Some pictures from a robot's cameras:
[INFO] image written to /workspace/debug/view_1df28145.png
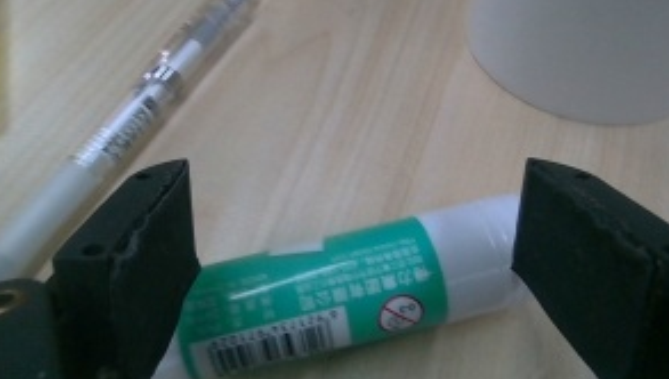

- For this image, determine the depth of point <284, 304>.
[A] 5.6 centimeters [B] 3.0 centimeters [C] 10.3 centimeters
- [C] 10.3 centimeters
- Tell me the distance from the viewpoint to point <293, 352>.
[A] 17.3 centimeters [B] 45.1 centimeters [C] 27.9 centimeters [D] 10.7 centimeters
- [D] 10.7 centimeters
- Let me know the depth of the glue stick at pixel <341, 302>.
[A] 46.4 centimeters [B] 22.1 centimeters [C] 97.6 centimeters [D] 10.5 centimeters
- [D] 10.5 centimeters
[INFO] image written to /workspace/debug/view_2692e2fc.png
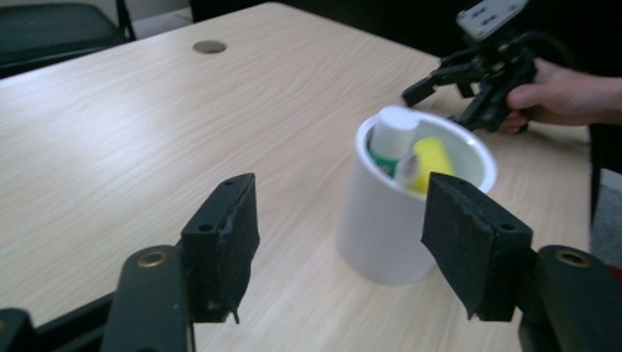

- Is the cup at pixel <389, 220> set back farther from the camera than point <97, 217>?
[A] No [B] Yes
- [A] No
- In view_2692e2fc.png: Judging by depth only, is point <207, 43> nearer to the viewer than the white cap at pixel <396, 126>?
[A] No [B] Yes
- [A] No
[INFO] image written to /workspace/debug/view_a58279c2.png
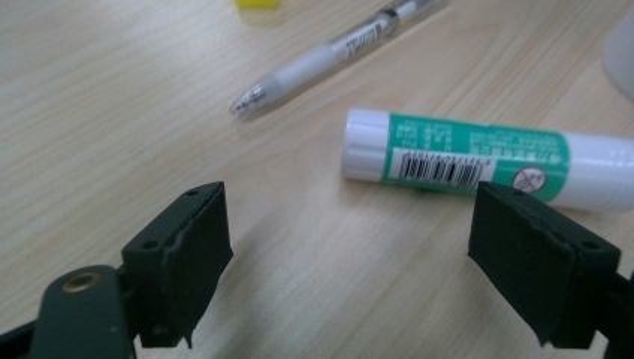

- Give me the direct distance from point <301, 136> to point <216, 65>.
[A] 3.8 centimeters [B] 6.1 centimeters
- [B] 6.1 centimeters
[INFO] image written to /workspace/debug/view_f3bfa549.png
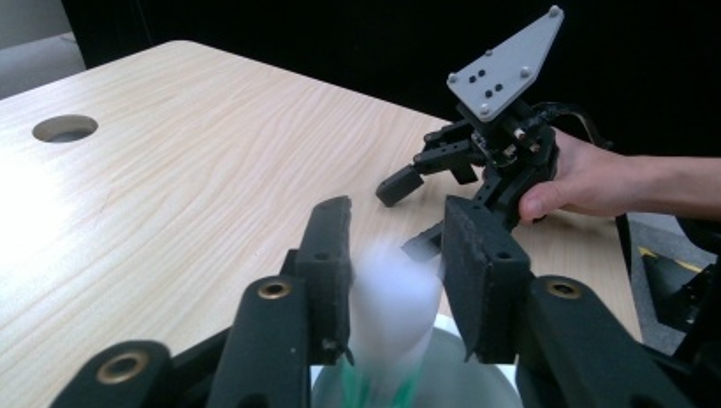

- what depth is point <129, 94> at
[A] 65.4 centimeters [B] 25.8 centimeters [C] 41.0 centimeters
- [C] 41.0 centimeters
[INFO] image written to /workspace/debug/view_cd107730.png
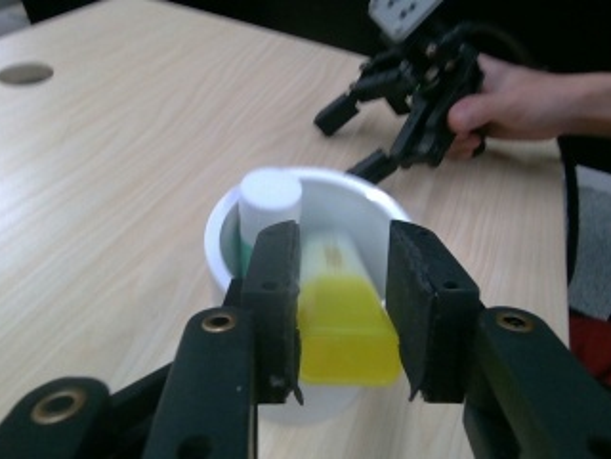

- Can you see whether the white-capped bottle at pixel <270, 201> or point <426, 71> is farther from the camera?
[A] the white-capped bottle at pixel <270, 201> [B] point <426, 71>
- [B] point <426, 71>
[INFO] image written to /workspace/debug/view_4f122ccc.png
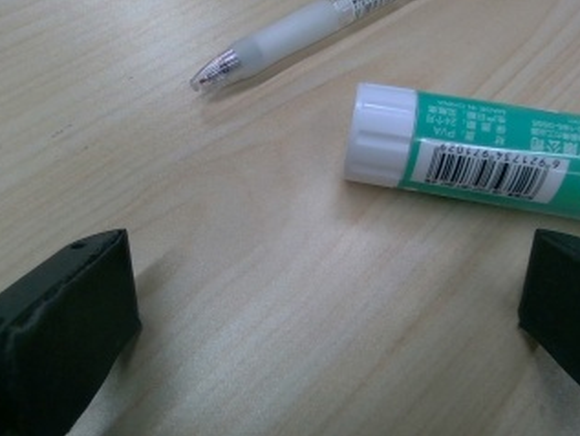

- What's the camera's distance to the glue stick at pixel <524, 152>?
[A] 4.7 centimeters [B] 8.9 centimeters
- [B] 8.9 centimeters
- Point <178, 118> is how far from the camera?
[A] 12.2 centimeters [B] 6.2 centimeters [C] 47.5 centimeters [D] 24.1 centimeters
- [A] 12.2 centimeters
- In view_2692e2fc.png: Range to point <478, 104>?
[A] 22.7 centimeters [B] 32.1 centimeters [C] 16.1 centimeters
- [B] 32.1 centimeters
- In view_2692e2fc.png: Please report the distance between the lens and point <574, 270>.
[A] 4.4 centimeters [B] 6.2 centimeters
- [B] 6.2 centimeters
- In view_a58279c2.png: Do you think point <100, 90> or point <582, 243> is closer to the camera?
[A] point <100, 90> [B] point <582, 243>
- [B] point <582, 243>
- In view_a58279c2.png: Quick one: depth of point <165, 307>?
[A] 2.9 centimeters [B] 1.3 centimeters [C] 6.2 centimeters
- [C] 6.2 centimeters
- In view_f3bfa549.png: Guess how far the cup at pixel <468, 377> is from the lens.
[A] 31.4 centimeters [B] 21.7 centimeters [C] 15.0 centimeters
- [C] 15.0 centimeters
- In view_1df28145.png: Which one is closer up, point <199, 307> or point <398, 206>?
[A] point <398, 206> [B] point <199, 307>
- [B] point <199, 307>
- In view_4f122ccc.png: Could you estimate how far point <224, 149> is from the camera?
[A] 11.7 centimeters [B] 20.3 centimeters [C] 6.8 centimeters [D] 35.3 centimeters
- [A] 11.7 centimeters
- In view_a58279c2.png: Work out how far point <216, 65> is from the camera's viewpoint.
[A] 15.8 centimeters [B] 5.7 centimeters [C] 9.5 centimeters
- [A] 15.8 centimeters
